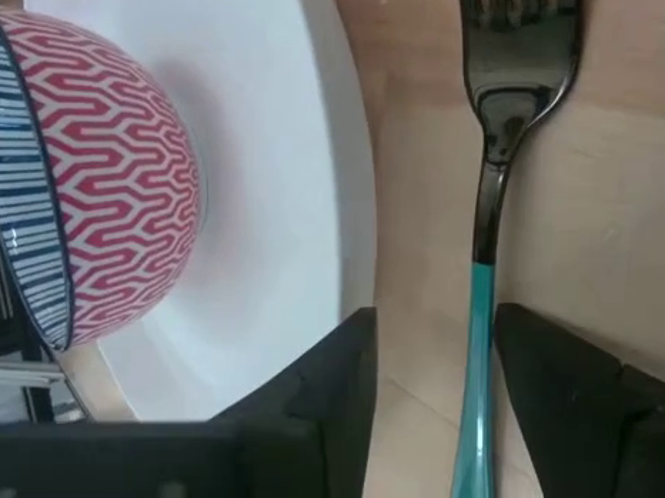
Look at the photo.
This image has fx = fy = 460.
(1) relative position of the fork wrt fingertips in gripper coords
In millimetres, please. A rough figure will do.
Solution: 11 right / 64 up / 8 back
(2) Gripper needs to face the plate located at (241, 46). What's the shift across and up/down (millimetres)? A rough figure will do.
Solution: 56 left / 62 up
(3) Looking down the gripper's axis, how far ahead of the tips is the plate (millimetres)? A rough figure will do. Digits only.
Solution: 49
